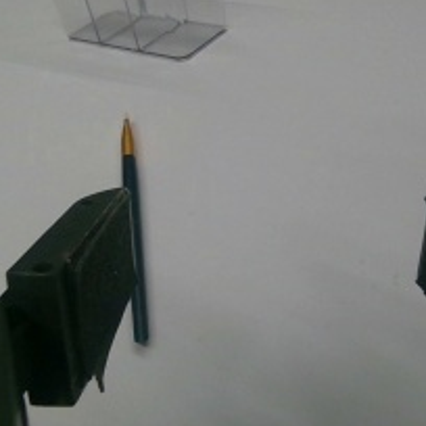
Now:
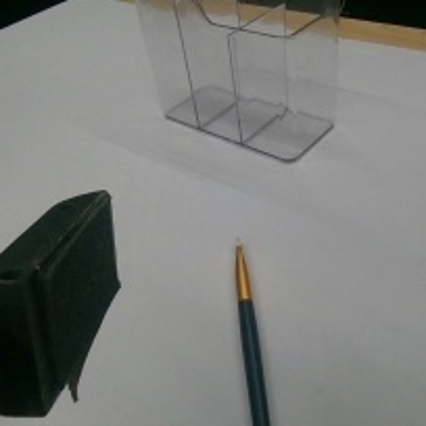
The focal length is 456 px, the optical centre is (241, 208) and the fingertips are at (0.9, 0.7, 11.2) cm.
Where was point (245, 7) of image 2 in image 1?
out of view
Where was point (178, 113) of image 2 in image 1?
[81, 34]
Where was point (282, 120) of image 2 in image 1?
[177, 30]
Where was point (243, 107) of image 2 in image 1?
[141, 24]
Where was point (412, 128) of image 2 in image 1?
[299, 30]
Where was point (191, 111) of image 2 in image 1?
[92, 32]
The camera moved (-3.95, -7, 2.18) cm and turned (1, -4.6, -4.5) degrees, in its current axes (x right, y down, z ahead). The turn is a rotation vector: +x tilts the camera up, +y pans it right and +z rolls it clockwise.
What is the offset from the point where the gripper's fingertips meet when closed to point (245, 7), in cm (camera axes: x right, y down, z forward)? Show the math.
Match in image 1: out of view, so can't triangulate
Depth ≈ 31.7 cm
Right of the camera = (x − centre x) × depth / focal length = (245 − 241) × 31.7 / 456 = 0.3 cm
Down from the camera = (y − centre y) × depth / focal length = (7 − 208) × 31.7 / 456 = -14.0 cm
Offset = (right, down, depth) − fingertips = (0.3, -14.0, 31.7) − (0.9, 0.7, 11.2) = (-0.6, -14.7, 20.5) cm
If I closed now, would that point be between the fingertips? no
